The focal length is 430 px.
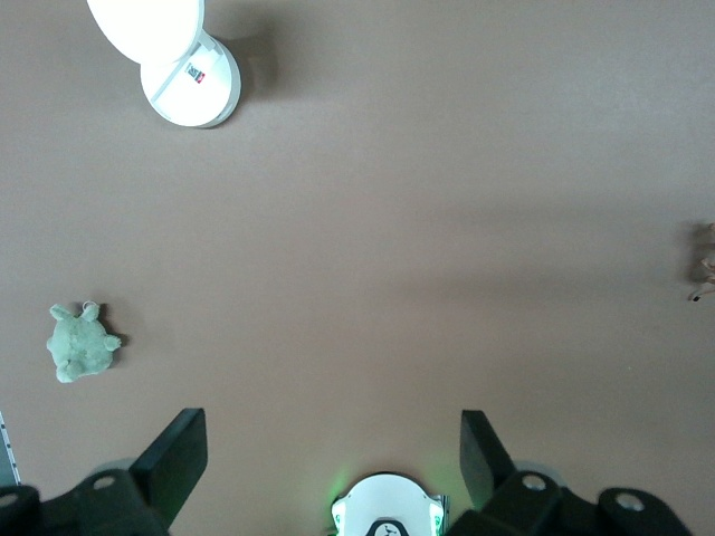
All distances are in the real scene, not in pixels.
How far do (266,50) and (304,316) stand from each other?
0.37 m

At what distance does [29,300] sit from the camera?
66.6 centimetres

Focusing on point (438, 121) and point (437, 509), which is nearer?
point (438, 121)

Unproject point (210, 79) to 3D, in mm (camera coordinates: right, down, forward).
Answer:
(-189, -243, 541)

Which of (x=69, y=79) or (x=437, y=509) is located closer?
(x=69, y=79)

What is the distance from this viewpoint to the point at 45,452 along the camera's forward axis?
29.25 inches

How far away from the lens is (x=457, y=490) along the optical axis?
0.73 meters

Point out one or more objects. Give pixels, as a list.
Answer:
- lion statue (712, 266)

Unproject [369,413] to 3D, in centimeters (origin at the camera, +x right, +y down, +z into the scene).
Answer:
(1.3, 22.6, 69.3)

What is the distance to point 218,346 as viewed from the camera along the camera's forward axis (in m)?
0.67

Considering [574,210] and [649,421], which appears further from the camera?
[649,421]

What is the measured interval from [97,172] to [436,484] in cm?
71.4

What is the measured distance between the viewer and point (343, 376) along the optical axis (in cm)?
67.8

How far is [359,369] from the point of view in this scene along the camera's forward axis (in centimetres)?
67.3

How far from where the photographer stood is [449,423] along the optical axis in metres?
0.69

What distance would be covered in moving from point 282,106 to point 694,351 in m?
0.69

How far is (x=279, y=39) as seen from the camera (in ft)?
1.81

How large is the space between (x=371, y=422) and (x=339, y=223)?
32.6 cm
